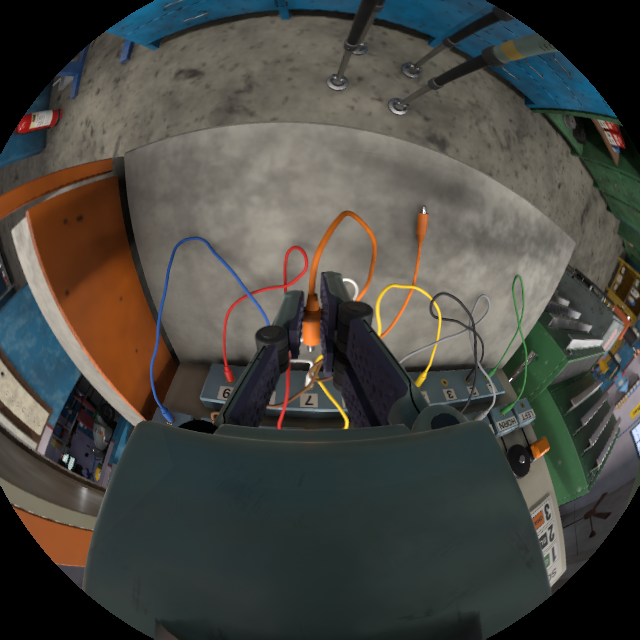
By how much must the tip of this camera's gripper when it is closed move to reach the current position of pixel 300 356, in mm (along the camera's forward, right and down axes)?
(225, -28, 63)

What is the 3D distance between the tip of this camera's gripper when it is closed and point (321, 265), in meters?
0.138

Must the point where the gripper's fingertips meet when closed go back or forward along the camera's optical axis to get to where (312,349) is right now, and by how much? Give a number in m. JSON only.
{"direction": "forward", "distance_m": 0.024}

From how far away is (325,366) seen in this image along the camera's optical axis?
111 millimetres

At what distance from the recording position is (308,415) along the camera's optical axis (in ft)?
1.016

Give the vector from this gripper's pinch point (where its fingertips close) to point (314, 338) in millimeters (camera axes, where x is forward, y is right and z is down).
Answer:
(16, 1, 15)

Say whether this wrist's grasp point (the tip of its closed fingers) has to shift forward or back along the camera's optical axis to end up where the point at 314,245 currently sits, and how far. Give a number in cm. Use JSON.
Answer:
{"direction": "forward", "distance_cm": 10.6}

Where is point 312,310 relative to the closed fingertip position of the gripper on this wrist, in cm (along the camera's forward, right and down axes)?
(0.7, 0.0, -0.3)

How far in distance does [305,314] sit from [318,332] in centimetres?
1.6

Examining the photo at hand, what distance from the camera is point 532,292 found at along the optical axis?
0.907 ft

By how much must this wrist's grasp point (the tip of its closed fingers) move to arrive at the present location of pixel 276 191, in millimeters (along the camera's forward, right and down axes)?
(65, -40, -130)

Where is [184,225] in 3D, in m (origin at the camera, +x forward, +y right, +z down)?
(0.208, -0.162, -0.113)

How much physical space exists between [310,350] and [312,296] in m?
0.042

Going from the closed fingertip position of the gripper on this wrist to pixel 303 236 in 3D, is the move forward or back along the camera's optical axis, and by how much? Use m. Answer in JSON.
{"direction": "forward", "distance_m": 0.099}

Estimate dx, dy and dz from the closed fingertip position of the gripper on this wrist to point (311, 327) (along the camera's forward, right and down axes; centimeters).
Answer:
(1.1, -0.1, 0.8)

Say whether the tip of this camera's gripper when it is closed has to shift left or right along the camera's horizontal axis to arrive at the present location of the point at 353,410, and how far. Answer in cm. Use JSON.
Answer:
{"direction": "right", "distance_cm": 1.9}

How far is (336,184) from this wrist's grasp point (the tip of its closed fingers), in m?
0.151

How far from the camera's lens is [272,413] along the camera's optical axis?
305 mm

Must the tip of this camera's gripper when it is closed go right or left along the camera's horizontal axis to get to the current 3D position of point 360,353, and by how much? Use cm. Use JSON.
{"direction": "right", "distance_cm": 1.9}
